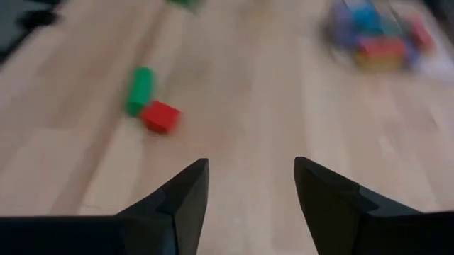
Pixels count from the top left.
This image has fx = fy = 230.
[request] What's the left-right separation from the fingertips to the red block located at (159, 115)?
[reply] Seen from the wrist camera, the red block located at (159, 115) is offset from the fingertips by 9.1 centimeters left.
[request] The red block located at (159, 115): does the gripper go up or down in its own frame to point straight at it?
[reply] For pointing at the red block located at (159, 115), the required vertical shift in the gripper frame is down.
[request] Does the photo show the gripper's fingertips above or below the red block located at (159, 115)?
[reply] The gripper's fingertips appear below the red block located at (159, 115) in the photo.
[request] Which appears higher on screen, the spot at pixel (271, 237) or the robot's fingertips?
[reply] In the picture, the robot's fingertips appear higher than the spot at pixel (271, 237).
